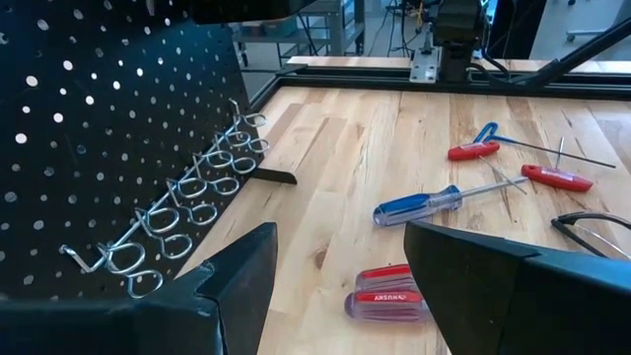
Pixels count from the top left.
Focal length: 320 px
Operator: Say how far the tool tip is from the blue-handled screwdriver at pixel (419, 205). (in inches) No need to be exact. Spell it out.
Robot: eleven inches
